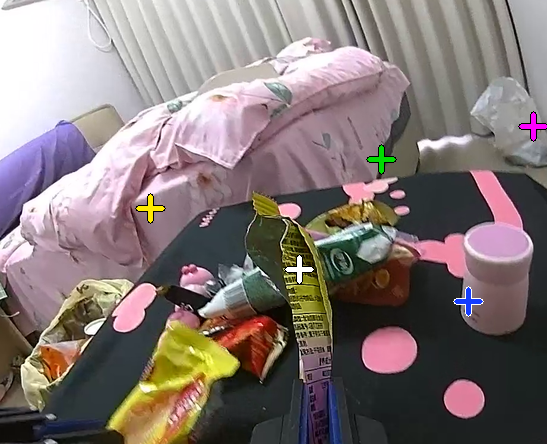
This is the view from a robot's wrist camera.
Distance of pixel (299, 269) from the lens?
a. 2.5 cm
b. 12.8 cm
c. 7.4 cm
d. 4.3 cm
b. 12.8 cm

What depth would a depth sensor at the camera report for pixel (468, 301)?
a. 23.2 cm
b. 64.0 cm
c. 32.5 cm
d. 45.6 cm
a. 23.2 cm

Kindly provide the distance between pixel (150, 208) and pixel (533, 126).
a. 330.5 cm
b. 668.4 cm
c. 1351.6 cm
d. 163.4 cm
d. 163.4 cm

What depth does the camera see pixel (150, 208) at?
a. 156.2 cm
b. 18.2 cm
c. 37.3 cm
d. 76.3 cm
d. 76.3 cm

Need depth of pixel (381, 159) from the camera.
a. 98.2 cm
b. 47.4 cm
a. 98.2 cm

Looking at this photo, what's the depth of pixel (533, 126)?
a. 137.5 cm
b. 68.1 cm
a. 137.5 cm

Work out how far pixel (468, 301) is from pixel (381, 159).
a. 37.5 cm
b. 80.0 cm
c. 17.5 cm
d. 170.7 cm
b. 80.0 cm

